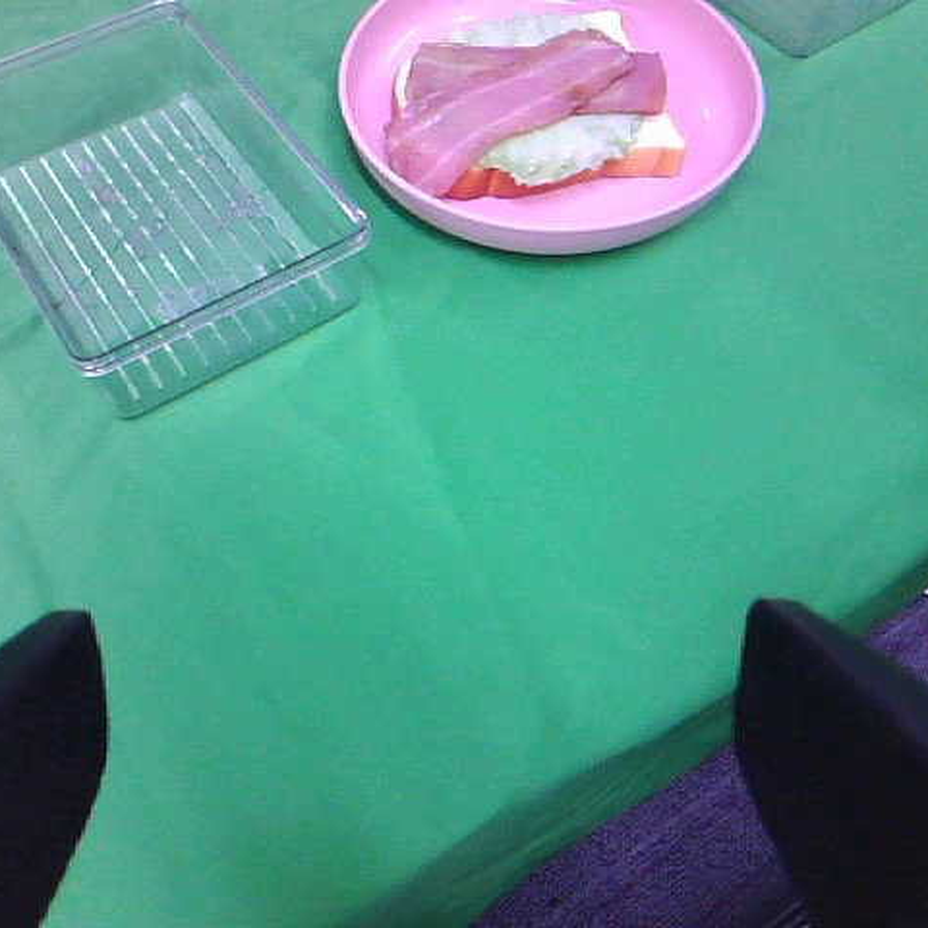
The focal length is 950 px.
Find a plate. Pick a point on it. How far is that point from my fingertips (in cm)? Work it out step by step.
Where the fingertips would meet: at (417, 672), depth ≈ 12.1 cm
Plate: at (716, 95), depth ≈ 49.5 cm
Ahead = object depth - fingertip depth = 49.5 - 12.1 = 37.4 cm
Right of the fingertips ≈ 15.4 cm
Down from the fingertips ≈ -20.0 cm
Straight-line distance = √(ahead² + right² + down²) = √(37.4² + 15.4² + (-20.0)²) = 45.1 cm
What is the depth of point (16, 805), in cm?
9.6
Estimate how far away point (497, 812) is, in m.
0.331
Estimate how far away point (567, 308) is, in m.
0.441
